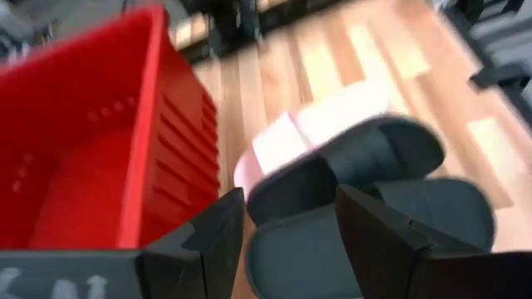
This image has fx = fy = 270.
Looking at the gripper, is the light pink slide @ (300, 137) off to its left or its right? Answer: right
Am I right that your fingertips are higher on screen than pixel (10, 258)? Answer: Yes.
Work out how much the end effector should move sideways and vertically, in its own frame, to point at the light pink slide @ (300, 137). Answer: The gripper should go 0.032 m right and 0.047 m down.
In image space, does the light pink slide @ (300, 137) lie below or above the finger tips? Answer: The light pink slide @ (300, 137) appears above the finger tips in the photo.
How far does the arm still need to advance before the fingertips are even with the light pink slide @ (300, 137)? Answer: That'd be 0.242 m.
